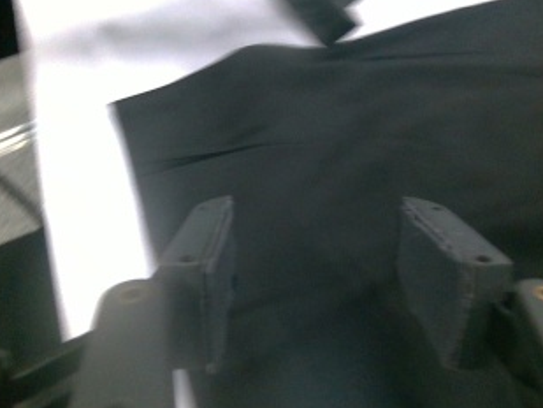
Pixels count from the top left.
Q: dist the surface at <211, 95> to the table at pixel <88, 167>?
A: Looks like 6.7 cm.
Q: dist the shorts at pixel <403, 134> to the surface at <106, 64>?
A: Looks like 16.4 cm.
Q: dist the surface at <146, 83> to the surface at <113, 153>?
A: Looks like 4.8 cm.
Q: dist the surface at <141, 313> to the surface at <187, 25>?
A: Looks like 20.7 cm.
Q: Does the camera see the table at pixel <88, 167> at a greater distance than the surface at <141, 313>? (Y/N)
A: Y
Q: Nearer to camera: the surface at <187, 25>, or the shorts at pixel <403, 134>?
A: The shorts at pixel <403, 134> is closer to the camera.
